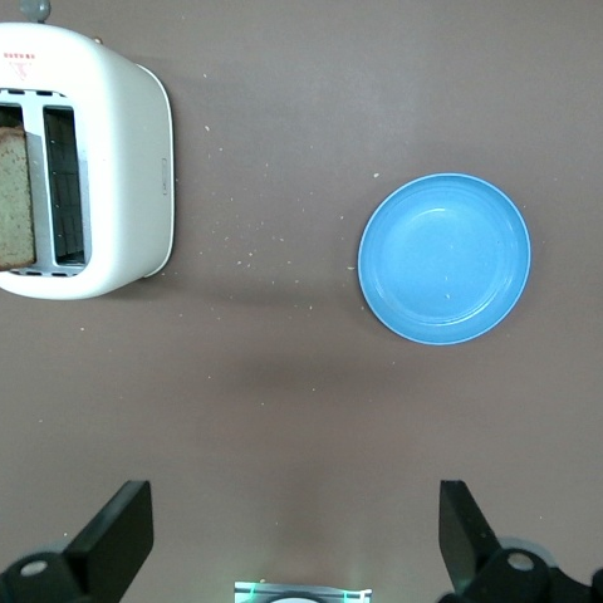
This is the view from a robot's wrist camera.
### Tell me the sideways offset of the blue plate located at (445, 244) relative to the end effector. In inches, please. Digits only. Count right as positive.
+5.7

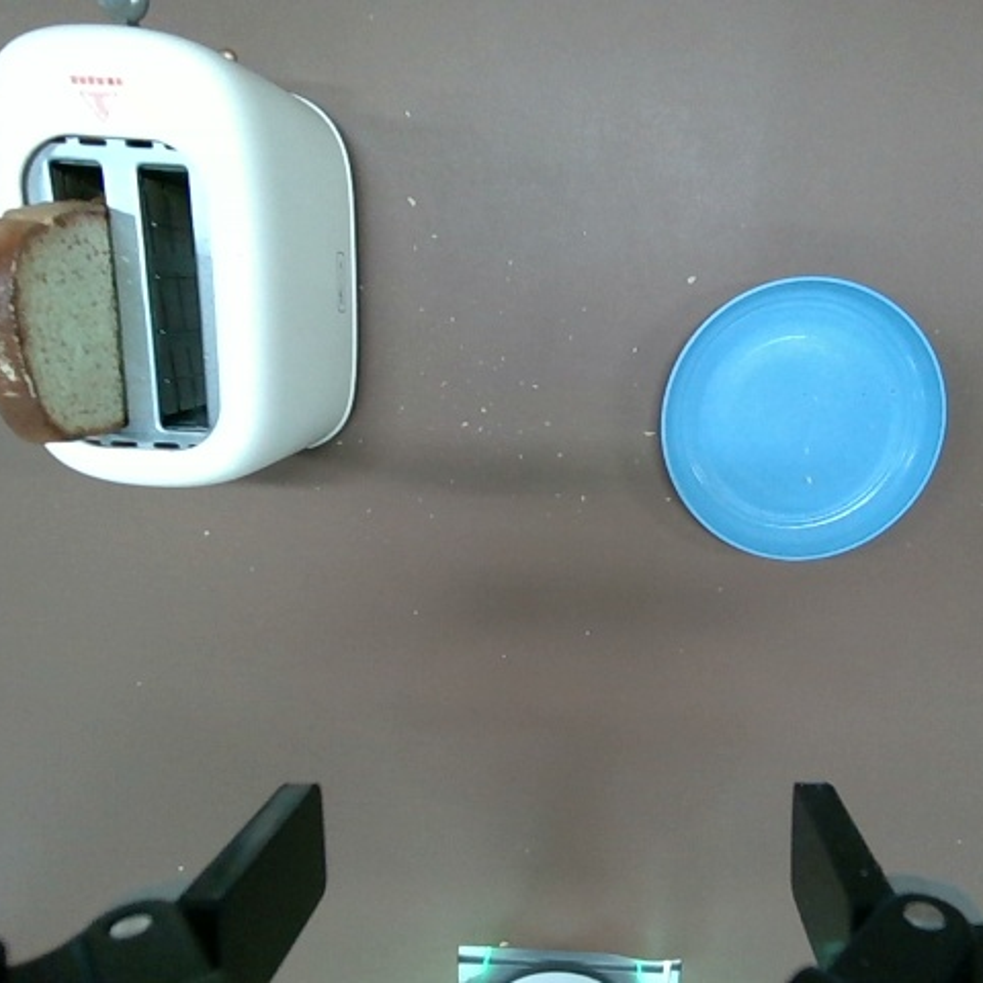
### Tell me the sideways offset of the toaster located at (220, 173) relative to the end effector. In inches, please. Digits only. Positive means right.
-7.0

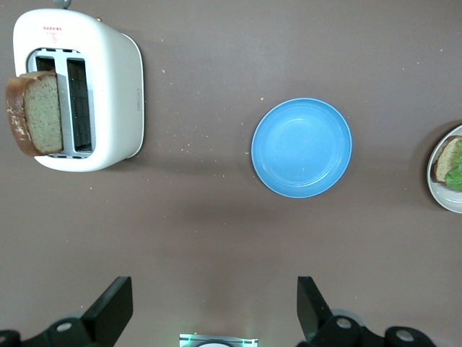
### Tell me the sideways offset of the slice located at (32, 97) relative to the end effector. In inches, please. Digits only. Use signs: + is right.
-9.3

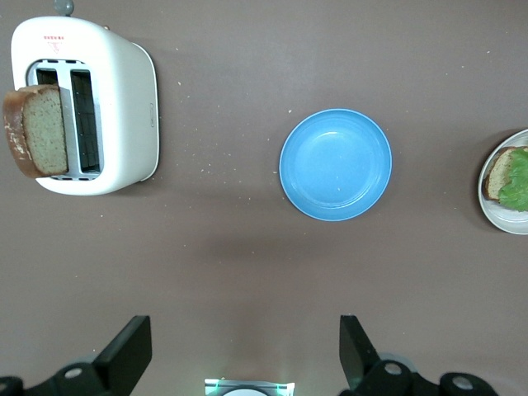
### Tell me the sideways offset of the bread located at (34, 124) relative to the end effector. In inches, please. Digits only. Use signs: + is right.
-9.9

